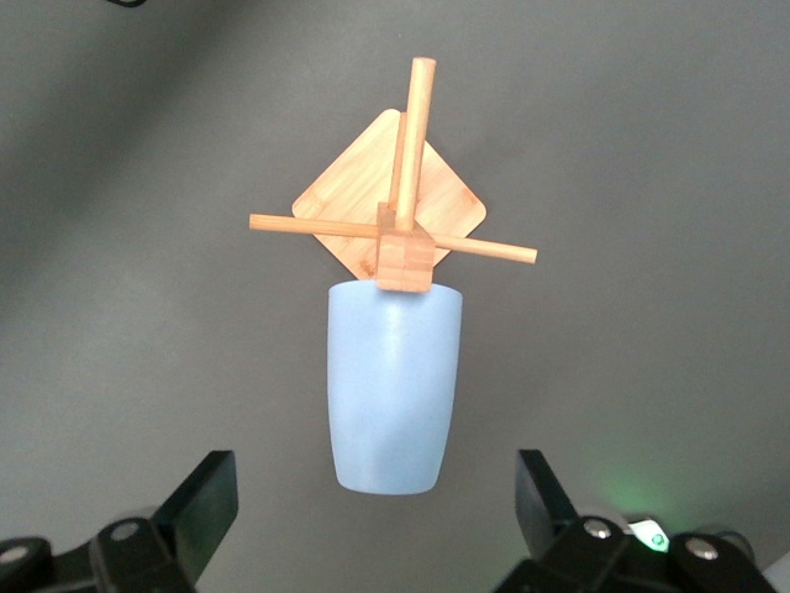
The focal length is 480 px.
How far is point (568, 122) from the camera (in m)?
0.533
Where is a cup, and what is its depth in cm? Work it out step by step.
Location: (393, 340)
Edge pixels: (329, 384), (453, 392)
Size in the image = sqrt((453 - 329)^2 + (392 - 384)^2) = 124 px
Physical size ≈ 6.7 cm
Depth = focal length * physical size / size in the image = 480 * 6.7 / 124 = 25.9 cm
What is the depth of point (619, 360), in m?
0.601
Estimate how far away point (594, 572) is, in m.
0.091
